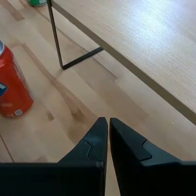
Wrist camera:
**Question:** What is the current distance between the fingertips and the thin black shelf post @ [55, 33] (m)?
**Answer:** 0.238

